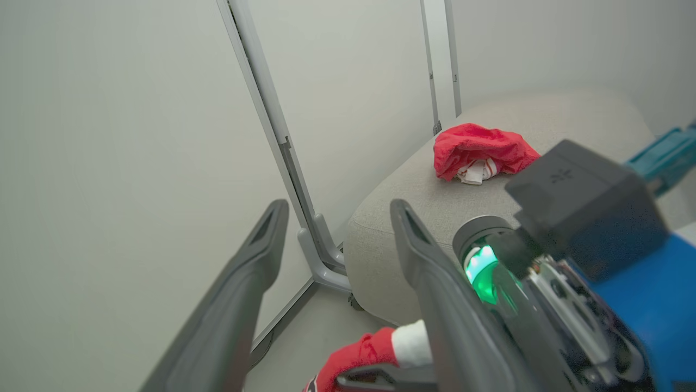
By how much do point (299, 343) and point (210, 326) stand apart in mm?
772

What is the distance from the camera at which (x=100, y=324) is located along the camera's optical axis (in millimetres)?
428

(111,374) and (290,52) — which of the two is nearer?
(111,374)

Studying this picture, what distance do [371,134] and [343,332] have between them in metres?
0.695

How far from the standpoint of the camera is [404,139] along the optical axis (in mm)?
1264

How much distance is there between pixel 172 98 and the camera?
50.0 centimetres

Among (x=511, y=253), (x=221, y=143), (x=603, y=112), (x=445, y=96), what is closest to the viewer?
(x=511, y=253)

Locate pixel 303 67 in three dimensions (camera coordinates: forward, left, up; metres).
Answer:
(0.756, 0.120, 0.340)

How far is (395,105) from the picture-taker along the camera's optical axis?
117.5cm

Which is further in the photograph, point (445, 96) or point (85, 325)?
point (445, 96)

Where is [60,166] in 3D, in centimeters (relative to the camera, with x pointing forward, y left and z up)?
(38.4, 43.2, 3.2)

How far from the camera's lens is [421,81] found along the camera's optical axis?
1365mm

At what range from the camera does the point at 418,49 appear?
1304 millimetres

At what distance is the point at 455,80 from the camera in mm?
1266

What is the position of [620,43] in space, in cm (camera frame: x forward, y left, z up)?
(82.6, -91.2, 47.7)

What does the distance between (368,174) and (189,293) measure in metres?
0.712

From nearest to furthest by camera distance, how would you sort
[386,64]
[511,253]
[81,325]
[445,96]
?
[511,253]
[81,325]
[386,64]
[445,96]

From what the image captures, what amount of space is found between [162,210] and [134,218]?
0.152 feet

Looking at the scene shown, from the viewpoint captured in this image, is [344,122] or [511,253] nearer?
[511,253]

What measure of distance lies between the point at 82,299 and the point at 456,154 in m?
0.677

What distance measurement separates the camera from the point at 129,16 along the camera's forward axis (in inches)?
17.24

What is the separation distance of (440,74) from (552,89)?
0.492 meters

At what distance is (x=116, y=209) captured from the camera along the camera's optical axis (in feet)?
1.454
